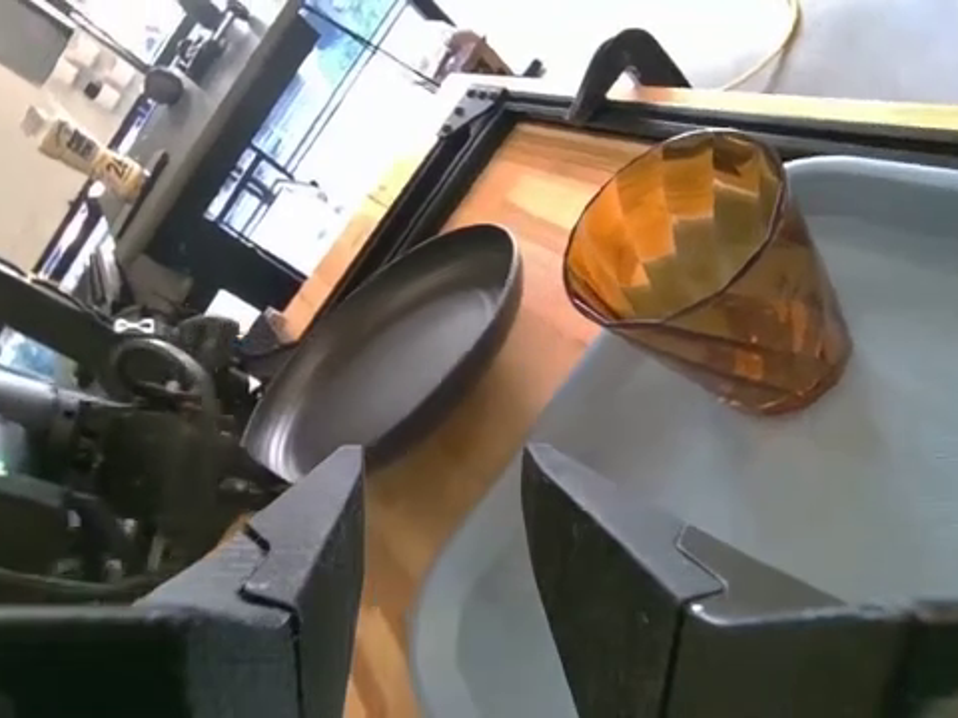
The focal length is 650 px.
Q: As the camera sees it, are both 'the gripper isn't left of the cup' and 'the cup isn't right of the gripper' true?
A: no
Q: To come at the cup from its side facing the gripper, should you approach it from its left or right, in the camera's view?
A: left
